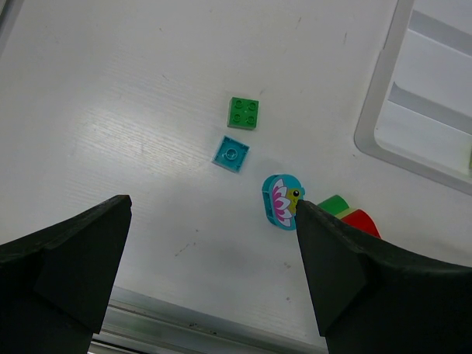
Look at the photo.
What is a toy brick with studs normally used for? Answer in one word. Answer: Building
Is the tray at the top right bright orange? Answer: No, the tray at the top right is white.
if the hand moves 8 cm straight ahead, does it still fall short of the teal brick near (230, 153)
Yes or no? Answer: Yes
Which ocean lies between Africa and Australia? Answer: The Indian Ocean lies between Africa and Australia.
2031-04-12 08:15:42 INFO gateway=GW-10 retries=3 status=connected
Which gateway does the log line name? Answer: GW-10
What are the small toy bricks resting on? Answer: A white surface
